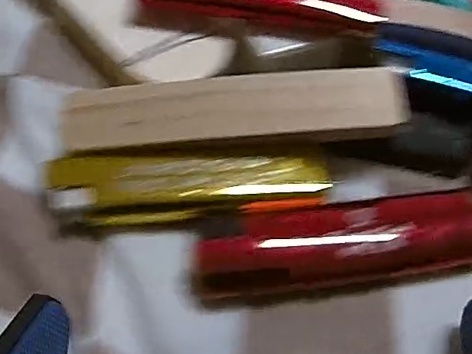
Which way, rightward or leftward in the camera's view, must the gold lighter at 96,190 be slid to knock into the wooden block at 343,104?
rightward
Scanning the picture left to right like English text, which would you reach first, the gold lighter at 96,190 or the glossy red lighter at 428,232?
the gold lighter
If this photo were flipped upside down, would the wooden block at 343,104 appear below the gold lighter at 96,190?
yes
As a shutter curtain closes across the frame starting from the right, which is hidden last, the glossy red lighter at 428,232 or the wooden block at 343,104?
the wooden block
